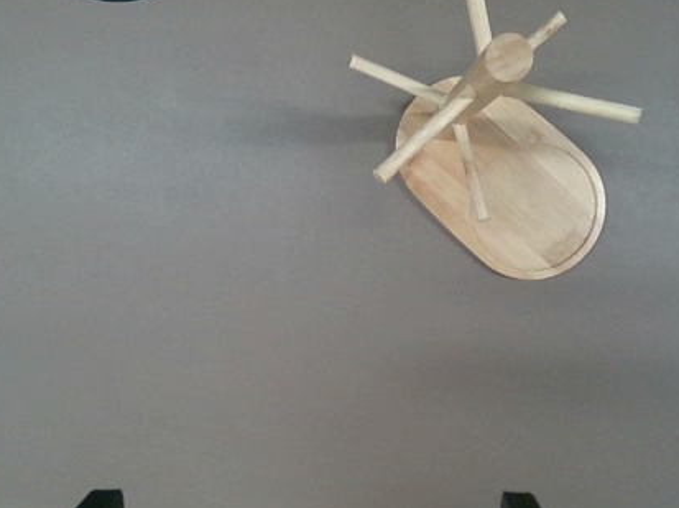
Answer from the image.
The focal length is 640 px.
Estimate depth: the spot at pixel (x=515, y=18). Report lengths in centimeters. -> Depth: 59.8cm.
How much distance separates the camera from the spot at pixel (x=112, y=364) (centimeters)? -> Roughly 63.2cm from the viewpoint.
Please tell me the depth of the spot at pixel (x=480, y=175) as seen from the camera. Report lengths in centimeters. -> Around 59.8cm.
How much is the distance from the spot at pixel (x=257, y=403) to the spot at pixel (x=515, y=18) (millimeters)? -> Somewhere around 443mm.
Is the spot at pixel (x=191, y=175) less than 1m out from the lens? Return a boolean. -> True
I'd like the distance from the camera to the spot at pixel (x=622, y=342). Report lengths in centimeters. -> About 61.5cm.
